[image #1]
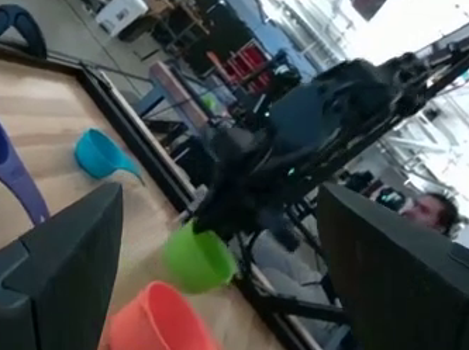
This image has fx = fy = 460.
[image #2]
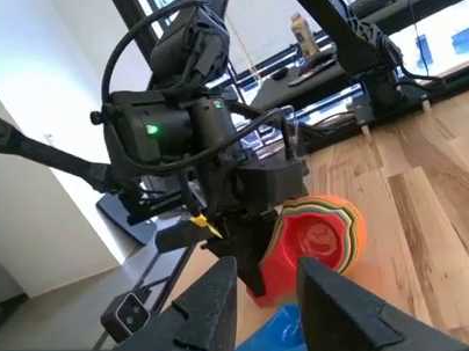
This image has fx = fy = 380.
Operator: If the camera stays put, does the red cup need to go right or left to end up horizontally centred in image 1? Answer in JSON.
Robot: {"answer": "right"}
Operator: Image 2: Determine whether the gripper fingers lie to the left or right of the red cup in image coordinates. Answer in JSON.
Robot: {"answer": "left"}
